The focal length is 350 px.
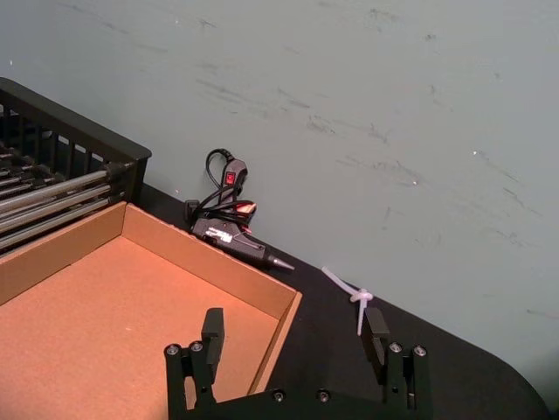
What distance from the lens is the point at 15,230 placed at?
26.0 centimetres

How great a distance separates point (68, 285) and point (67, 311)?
0.028 metres

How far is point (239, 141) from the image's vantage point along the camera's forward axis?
406 mm

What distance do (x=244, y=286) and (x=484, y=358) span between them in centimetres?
29.7

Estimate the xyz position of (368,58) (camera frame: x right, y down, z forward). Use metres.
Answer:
(0.085, -0.154, 0.336)

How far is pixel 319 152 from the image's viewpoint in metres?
0.382

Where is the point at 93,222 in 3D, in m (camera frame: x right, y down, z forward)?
(-0.169, 0.007, 0.306)

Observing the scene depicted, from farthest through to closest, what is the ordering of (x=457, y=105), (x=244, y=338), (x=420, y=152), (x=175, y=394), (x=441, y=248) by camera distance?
(x=441, y=248) > (x=420, y=152) > (x=457, y=105) > (x=244, y=338) > (x=175, y=394)

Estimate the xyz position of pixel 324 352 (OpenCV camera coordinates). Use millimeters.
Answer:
(40, 128, 321)

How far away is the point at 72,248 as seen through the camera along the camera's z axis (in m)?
0.294

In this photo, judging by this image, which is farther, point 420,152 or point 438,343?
point 438,343

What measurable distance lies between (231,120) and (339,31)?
0.149m

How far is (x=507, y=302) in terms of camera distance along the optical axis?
1.251 feet

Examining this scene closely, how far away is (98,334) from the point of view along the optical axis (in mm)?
255

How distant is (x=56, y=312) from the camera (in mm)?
258

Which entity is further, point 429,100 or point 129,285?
point 429,100

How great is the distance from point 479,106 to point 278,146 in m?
0.206

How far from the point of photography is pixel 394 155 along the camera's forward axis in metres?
0.360

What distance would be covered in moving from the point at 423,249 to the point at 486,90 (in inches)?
6.79

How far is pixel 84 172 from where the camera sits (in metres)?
0.361

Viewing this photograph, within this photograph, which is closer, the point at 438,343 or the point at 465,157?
the point at 465,157

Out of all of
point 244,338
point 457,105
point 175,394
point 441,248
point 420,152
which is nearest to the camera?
point 175,394

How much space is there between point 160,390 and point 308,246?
23.9 centimetres
